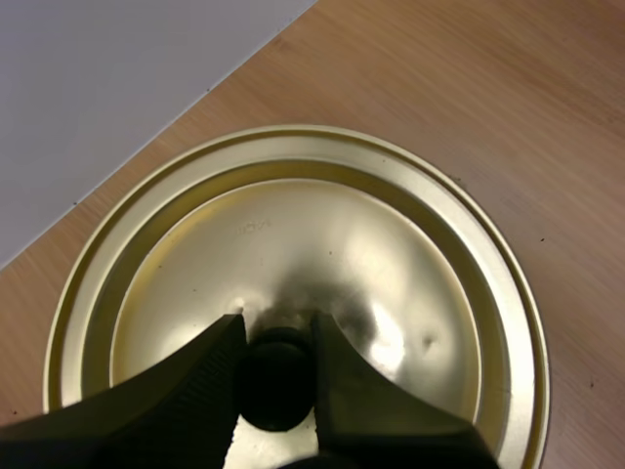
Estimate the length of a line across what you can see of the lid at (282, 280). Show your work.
Real span ≈ 16.3 cm
Endpoints: (81, 255), (537, 313)
Apparent span = √((537 - 81)² + (313 - 255)²) = 460 px
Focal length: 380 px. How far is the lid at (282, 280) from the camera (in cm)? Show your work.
Depth = focal length · real span / apparent span = 380 · 16.3 / 460 = 13.5 cm
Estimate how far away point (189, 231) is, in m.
0.15
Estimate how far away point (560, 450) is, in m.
0.23
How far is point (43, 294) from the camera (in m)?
0.28
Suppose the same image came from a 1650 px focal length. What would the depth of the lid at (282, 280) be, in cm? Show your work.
Depth = focal length · real span / apparent span = 1650 · 16.3 / 460 = 58.5 cm
